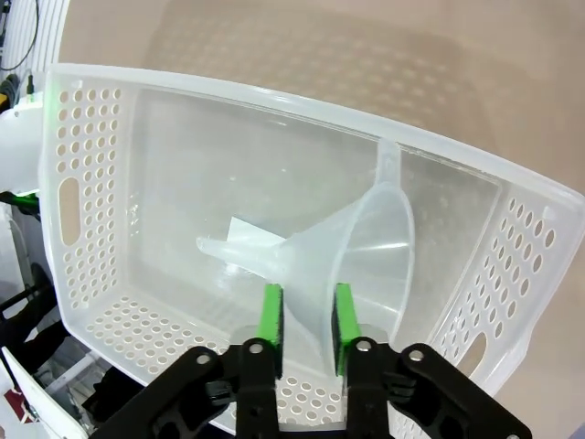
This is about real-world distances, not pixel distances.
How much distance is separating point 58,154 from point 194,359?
174mm

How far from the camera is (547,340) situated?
0.18 m

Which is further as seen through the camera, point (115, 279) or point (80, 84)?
point (115, 279)

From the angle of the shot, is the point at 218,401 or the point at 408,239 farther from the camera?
the point at 408,239

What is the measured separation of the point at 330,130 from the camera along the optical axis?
185 mm

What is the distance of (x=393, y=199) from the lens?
0.595ft

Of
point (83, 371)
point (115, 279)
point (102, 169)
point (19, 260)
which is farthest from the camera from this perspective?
point (19, 260)

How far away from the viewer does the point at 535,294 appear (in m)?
0.11

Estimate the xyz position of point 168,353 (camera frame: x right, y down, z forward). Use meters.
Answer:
(-0.100, 0.102, 0.237)

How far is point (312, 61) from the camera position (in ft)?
0.57

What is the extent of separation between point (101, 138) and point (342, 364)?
219 millimetres

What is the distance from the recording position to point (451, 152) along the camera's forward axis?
10.1 centimetres

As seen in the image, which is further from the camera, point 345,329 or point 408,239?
point 408,239

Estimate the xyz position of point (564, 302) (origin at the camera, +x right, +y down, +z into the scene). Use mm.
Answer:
(182, 52, 164)

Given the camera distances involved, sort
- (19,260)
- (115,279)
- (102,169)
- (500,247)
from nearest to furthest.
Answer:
(500,247) < (102,169) < (115,279) < (19,260)

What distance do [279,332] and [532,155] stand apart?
16.4cm

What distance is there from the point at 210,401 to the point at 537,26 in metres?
0.24

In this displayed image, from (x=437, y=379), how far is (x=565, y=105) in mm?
165

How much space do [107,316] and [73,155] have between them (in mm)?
143

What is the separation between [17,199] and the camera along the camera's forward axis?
15.92 inches

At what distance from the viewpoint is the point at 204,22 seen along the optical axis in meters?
0.19

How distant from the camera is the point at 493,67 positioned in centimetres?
14.3

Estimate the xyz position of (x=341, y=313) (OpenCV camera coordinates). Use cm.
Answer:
(1.8, 3.4, 12.5)
